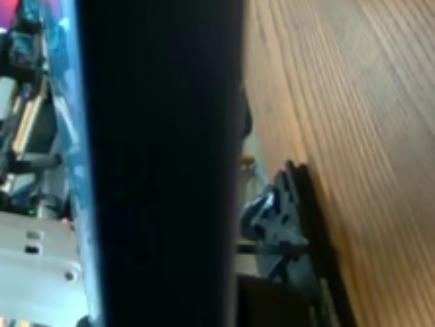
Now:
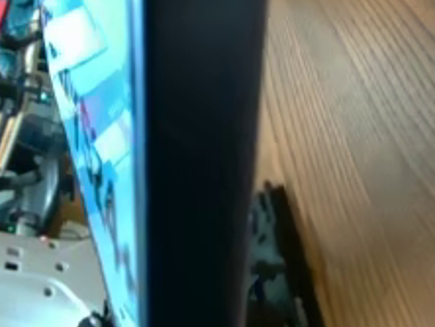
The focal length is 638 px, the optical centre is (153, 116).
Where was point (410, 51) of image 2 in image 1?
out of view
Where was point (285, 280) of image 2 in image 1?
[309, 261]
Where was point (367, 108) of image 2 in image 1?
[392, 84]
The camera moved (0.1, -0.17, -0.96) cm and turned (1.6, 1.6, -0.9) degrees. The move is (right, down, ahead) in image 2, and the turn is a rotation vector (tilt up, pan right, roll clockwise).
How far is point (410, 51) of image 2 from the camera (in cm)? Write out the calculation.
Same point in image 1: out of view, so can't triangulate
Depth by eye ≈ 47.4 cm
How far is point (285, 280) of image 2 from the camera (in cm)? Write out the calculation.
Same point in image 1: (309, 261)
Lens distortion: small
With the camera's turn undone = (309, 261) rotated by (-1.6, -1.6, 0.9) degrees = (289, 281)
Disparity in x = 289 - 285 = 4 px, too small to triangulate
Depth by eye ≈ 49.5 cm
